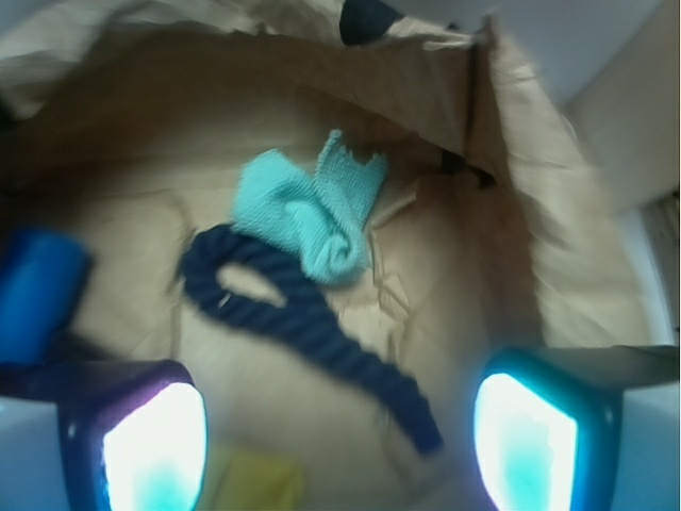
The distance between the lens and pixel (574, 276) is 9 centimeters.
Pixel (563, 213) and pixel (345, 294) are 11 centimeters apart.
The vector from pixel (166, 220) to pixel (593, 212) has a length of 19 centimeters.
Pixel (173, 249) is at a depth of 18 centimeters.
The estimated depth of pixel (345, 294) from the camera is 18 centimeters.
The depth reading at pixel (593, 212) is 9 centimeters.
